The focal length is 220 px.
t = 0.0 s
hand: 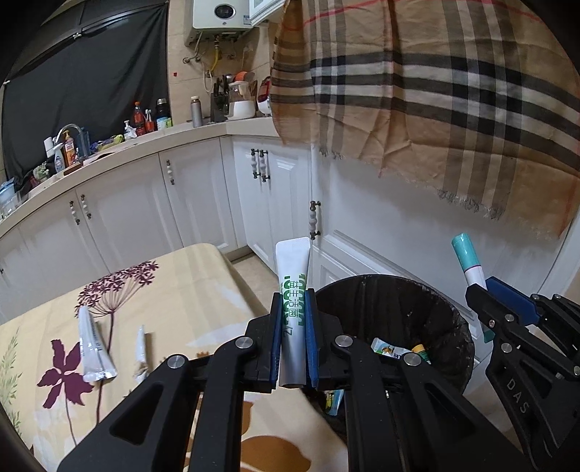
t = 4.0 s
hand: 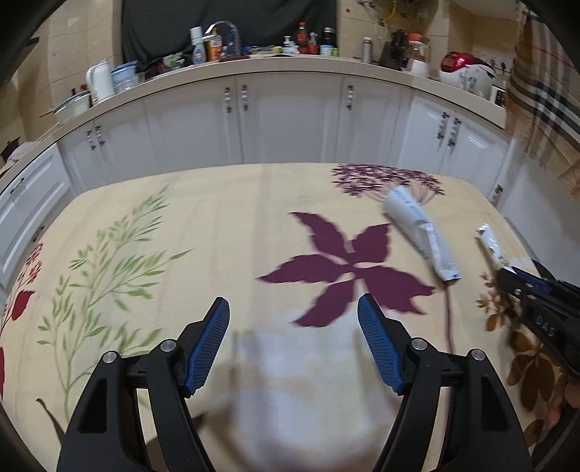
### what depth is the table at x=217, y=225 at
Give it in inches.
8.1 inches

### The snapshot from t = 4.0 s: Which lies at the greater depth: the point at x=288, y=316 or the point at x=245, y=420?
the point at x=288, y=316

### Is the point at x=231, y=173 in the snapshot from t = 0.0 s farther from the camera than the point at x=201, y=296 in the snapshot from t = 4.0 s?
yes

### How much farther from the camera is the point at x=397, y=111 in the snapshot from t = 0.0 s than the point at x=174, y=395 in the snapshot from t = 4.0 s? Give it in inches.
8.3 inches

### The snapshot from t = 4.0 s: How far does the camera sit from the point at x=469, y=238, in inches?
7.6 inches

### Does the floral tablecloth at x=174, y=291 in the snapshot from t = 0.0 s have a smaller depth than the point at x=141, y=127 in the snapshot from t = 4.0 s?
yes

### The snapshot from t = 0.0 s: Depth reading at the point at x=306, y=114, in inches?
17.2 inches

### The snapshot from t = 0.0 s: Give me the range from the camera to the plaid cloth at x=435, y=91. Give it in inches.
7.8 inches

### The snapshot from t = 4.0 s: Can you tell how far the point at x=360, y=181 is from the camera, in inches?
10.3 inches

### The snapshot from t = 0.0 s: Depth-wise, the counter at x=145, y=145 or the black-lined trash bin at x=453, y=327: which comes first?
the black-lined trash bin

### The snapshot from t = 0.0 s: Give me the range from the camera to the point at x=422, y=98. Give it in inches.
8.7 inches

